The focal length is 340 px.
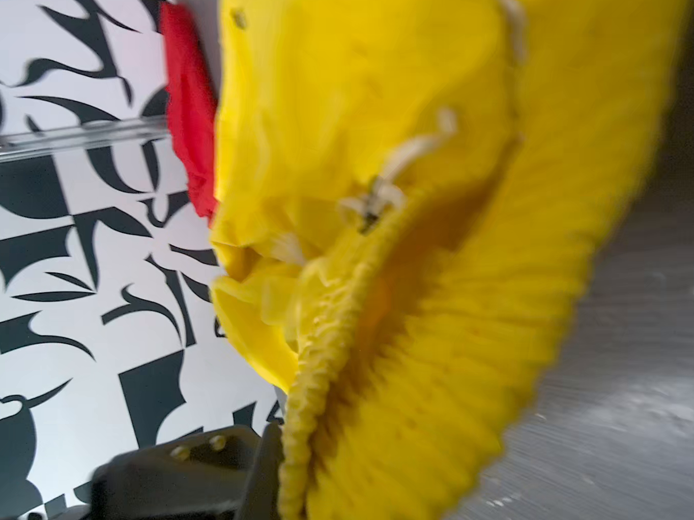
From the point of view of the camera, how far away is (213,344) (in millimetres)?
756

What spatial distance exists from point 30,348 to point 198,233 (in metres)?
0.380

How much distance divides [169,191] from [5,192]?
0.303 m

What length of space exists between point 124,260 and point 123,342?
16.4cm

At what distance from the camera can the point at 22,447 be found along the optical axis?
0.583 meters

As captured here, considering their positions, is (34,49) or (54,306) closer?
(34,49)

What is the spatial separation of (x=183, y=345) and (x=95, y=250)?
0.266 meters

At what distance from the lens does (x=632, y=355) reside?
0.124m

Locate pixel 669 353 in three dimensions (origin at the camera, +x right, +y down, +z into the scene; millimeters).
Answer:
(98, 27, 115)

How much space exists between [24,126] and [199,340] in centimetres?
52.0

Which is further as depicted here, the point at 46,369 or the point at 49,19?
the point at 46,369

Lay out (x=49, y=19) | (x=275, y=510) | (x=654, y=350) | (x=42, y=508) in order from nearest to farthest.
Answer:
(x=275, y=510)
(x=654, y=350)
(x=49, y=19)
(x=42, y=508)

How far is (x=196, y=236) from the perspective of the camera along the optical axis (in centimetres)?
77.0

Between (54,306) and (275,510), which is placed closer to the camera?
(275,510)

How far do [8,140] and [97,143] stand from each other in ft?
0.496

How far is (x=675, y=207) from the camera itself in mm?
104

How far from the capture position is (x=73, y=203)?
26.37 inches

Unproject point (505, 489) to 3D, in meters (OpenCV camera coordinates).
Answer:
(0.085, 0.117, 0.195)

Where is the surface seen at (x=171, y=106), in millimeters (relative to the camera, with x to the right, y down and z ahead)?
(-303, -248, 563)

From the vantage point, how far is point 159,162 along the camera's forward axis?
75.5cm

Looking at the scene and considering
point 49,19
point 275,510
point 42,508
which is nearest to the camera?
point 275,510

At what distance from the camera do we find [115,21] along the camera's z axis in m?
0.476

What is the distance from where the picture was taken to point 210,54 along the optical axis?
0.456 meters
